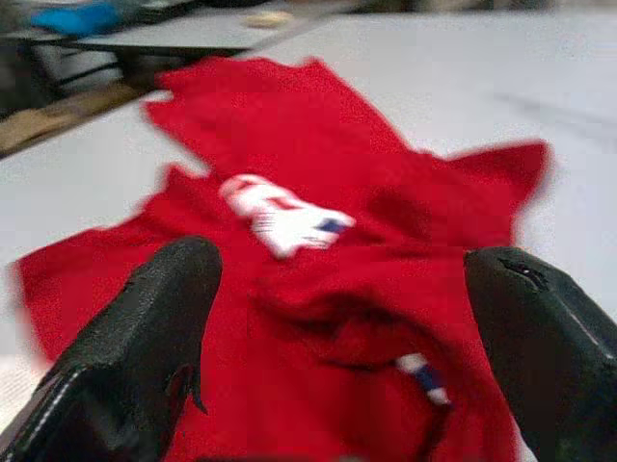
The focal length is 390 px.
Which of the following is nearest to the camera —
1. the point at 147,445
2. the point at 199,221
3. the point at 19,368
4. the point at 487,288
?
the point at 147,445

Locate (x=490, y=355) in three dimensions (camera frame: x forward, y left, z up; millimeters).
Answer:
(86, -39, -27)

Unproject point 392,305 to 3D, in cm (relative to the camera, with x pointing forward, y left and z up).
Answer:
(14.7, -3.0, -2.7)

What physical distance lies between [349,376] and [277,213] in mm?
118

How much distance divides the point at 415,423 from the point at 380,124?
255 millimetres

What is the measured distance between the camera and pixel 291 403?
16.1 centimetres

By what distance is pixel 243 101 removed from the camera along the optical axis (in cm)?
42.8

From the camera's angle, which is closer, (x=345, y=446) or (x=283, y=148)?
(x=345, y=446)

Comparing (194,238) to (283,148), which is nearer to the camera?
(194,238)

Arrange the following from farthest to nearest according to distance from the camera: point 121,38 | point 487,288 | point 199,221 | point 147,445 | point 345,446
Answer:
1. point 121,38
2. point 199,221
3. point 345,446
4. point 487,288
5. point 147,445

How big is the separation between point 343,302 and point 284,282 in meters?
0.031

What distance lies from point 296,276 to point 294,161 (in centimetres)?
15.4

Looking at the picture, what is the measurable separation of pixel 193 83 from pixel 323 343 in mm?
419

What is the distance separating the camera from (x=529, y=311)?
70 millimetres

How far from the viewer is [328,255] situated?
183 millimetres

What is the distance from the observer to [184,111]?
0.445 m

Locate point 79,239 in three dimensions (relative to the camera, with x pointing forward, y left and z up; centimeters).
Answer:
(26.7, 15.8, -0.4)

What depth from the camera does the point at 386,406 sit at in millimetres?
153

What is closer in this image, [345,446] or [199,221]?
[345,446]

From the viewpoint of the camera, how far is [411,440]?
0.142 metres

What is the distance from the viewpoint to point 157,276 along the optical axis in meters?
0.073

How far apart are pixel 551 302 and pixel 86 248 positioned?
27.6 centimetres

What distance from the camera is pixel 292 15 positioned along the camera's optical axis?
2.695 ft
